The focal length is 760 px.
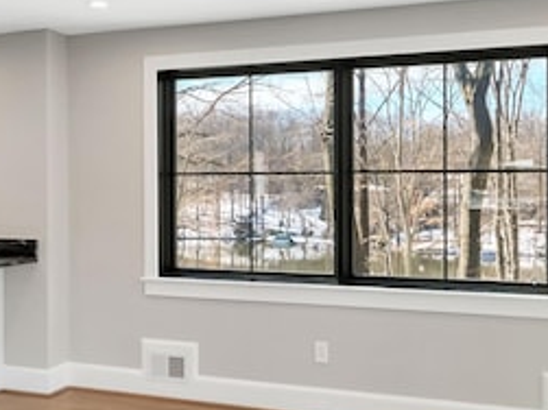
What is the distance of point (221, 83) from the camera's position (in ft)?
15.6

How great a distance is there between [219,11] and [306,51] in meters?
0.56

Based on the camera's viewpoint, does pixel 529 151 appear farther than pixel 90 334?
No

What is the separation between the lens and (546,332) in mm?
4037

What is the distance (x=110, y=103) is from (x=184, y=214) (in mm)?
869

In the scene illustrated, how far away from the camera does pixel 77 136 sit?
4.97 meters

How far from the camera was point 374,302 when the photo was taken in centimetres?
433

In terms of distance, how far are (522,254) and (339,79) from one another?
141 centimetres

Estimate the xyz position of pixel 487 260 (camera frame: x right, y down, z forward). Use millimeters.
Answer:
(1170, 300, 4231)

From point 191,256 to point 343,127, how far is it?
129 cm

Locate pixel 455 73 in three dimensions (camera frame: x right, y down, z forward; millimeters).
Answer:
(1004, -738, 4223)

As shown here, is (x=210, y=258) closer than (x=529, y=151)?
No

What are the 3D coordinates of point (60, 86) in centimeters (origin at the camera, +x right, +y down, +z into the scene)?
(-140, -78, 491)

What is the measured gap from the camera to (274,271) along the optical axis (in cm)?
470

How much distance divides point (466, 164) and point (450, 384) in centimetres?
120

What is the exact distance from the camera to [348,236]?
449cm

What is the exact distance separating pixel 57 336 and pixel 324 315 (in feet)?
5.82

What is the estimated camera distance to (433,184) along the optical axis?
14.1 ft

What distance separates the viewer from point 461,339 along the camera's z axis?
4.18 metres

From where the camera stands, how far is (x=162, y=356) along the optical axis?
481cm
